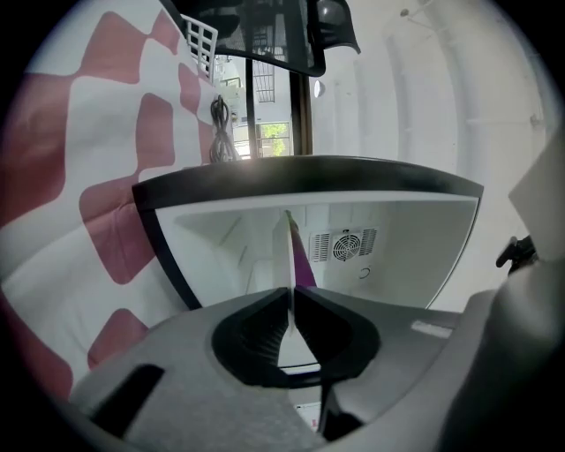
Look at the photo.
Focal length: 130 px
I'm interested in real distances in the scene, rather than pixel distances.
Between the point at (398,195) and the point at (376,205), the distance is 28.4 cm.
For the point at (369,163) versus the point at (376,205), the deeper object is the point at (376,205).
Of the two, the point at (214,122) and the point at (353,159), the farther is the point at (214,122).
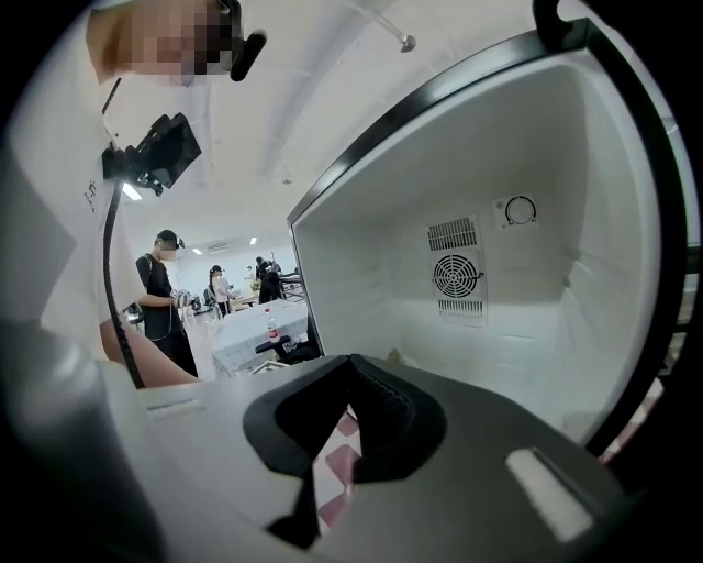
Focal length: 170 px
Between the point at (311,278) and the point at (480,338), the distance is 35.6 cm.
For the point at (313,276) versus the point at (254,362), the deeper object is the point at (254,362).
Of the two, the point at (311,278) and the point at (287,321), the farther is the point at (287,321).
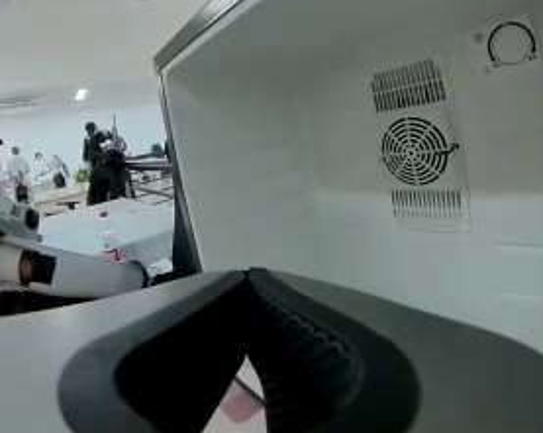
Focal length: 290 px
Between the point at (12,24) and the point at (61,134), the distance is 186.1 cm.
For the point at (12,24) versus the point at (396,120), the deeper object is the point at (12,24).
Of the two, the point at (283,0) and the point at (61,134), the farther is the point at (61,134).
